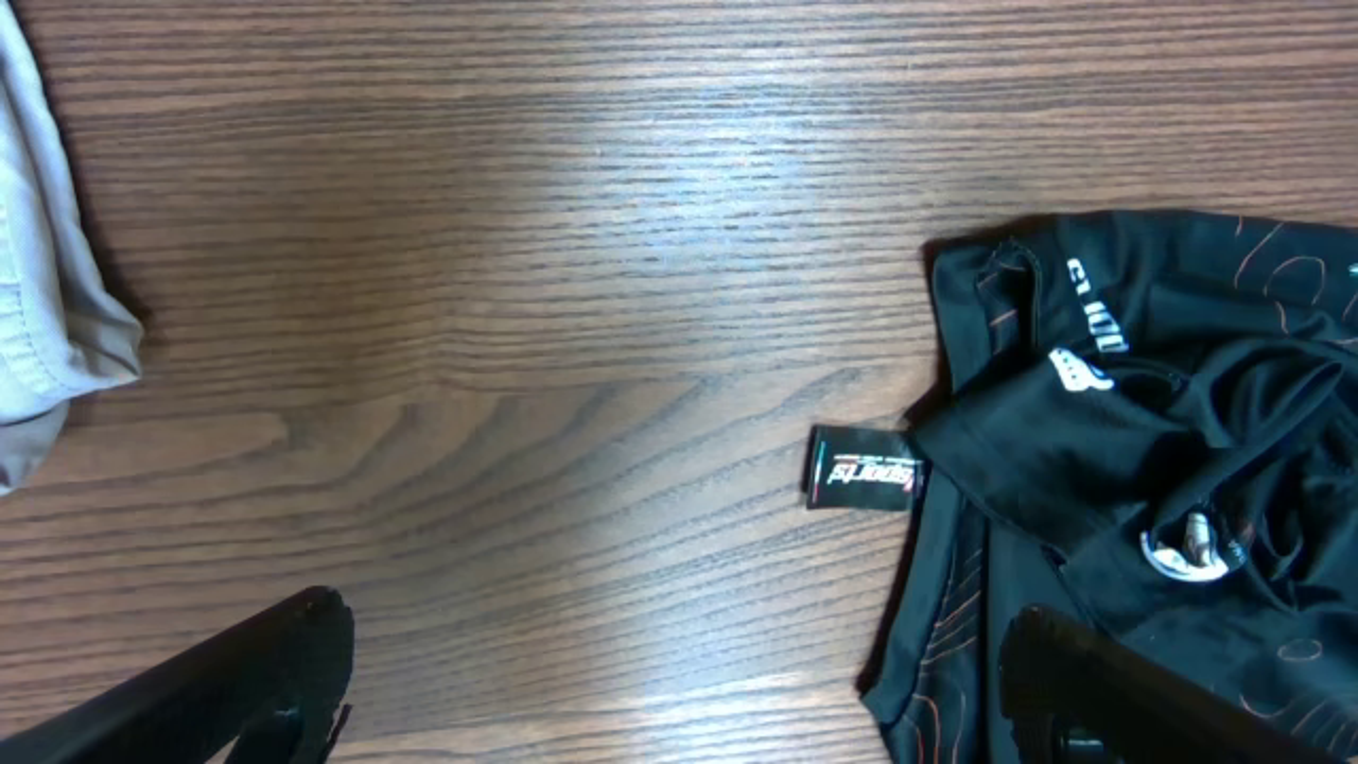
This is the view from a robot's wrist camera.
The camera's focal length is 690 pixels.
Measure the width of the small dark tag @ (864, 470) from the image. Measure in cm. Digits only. 2.9
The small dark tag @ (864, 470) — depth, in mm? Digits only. 245
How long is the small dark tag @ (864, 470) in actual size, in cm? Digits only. 4.4
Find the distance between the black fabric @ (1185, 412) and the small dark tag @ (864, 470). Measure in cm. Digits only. 10.4
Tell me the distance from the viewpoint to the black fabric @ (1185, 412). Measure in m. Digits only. 0.223
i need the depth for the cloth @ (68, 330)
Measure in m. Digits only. 0.172
